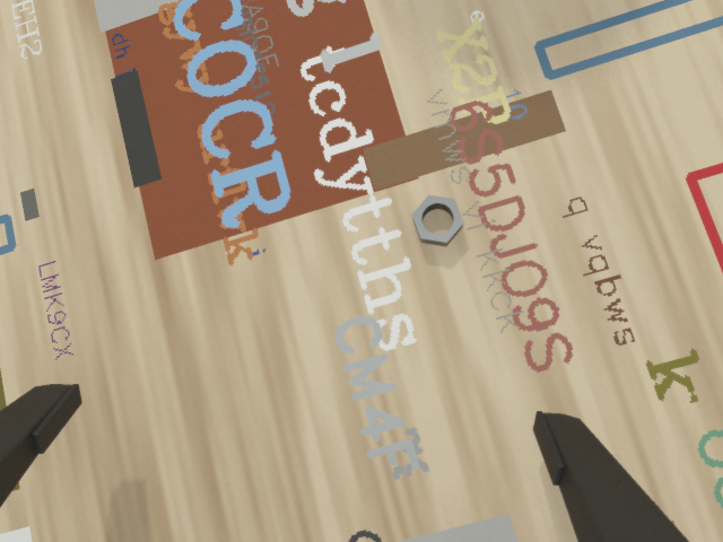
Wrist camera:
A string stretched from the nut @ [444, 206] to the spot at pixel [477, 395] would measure four centimetres.
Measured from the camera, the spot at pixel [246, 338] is thirteen centimetres away.
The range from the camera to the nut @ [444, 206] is twelve centimetres.
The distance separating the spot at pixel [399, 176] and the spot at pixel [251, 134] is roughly four centimetres.
